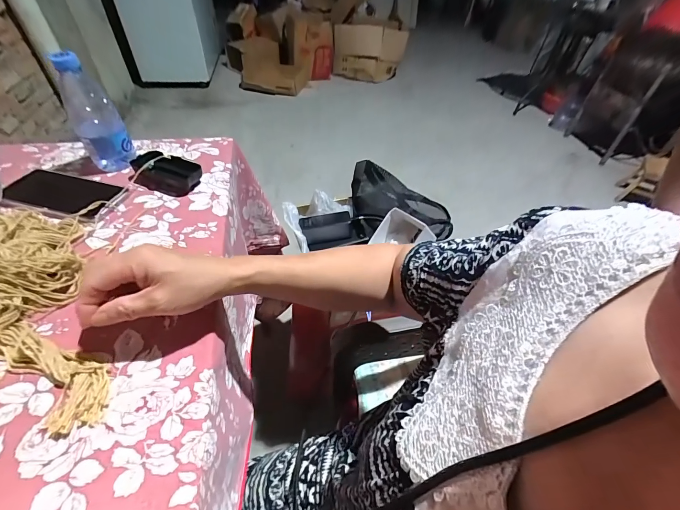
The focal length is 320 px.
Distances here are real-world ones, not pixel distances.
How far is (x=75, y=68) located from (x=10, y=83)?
187.1 cm

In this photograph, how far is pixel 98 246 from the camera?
417 mm

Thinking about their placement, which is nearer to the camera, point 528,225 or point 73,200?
point 528,225

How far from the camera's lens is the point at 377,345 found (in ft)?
1.705

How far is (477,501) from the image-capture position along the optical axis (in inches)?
6.58

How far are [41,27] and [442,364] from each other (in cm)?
284.9

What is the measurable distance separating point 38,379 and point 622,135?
277.1 centimetres

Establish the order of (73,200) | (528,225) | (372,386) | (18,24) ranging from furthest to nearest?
(18,24), (372,386), (73,200), (528,225)

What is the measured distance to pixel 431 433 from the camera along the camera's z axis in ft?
0.704

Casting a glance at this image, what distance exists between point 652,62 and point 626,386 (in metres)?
2.567

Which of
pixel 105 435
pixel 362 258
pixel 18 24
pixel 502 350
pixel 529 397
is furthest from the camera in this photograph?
pixel 18 24

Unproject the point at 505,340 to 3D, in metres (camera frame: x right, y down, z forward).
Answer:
(0.106, 0.055, 0.206)

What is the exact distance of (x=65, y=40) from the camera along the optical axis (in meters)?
2.033

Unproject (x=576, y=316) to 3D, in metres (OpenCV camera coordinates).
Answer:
(0.133, 0.035, 0.181)

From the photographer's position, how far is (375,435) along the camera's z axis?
0.259 meters

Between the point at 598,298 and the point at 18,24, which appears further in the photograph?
the point at 18,24

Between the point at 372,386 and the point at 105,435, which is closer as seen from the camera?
the point at 105,435

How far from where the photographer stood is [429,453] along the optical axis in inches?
8.17

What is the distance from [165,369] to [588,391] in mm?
332

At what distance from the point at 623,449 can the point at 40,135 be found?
2617 mm

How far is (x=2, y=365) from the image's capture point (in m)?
0.308

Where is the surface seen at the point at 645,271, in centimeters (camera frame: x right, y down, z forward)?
(16.1, 0.9, 17.0)

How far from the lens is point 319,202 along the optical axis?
2.655ft
